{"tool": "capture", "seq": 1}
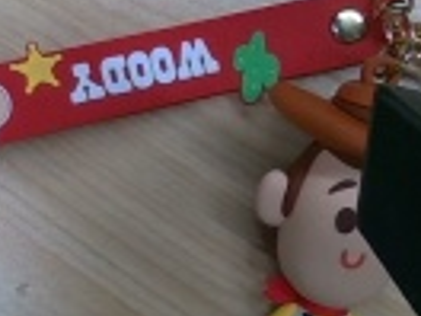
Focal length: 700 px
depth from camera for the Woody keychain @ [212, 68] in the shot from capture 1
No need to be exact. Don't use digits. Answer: Fifteen centimetres
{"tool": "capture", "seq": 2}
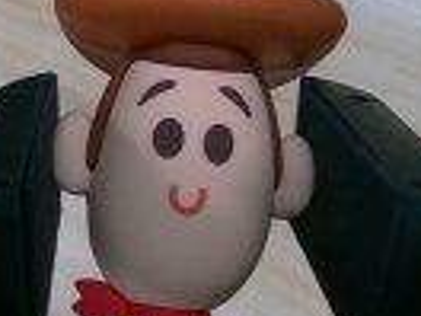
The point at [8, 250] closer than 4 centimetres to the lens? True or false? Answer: False
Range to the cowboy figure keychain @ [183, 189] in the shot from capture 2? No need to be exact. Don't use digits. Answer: Nine centimetres
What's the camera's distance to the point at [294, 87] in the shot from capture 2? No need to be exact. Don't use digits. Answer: Thirty centimetres
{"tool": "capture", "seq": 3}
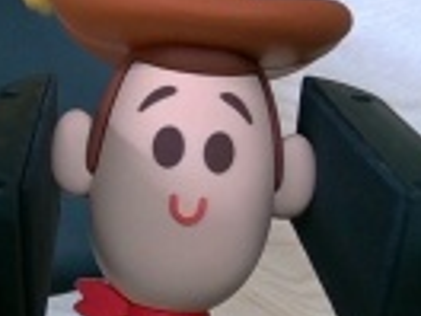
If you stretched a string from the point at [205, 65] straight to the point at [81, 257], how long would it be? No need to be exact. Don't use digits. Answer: Eighteen centimetres
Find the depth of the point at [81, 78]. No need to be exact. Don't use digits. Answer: Twenty-six centimetres
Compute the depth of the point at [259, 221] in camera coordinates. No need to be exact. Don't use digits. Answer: Nine centimetres
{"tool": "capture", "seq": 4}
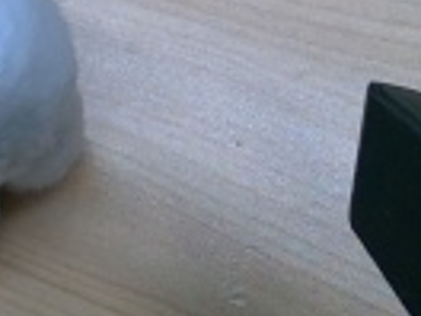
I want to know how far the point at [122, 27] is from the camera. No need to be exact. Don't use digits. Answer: Sixteen centimetres
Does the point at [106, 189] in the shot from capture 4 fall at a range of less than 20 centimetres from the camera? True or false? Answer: True
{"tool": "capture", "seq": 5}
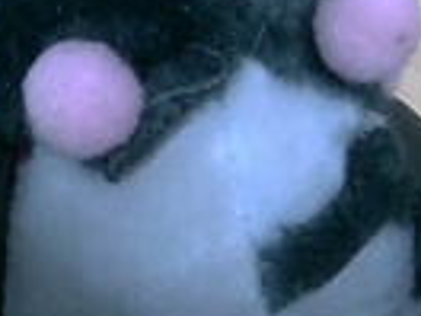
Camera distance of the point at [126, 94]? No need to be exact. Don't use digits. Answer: Seven centimetres
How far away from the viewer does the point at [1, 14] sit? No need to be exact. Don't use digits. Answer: Seven centimetres
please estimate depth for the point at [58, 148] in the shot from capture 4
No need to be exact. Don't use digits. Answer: Thirteen centimetres
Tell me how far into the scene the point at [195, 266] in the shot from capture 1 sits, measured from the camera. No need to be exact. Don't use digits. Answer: Sixteen centimetres
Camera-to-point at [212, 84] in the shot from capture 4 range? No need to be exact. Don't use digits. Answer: Fifteen centimetres
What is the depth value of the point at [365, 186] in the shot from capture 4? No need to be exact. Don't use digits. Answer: Ten centimetres
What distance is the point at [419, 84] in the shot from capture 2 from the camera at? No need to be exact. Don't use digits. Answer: Thirty-one centimetres
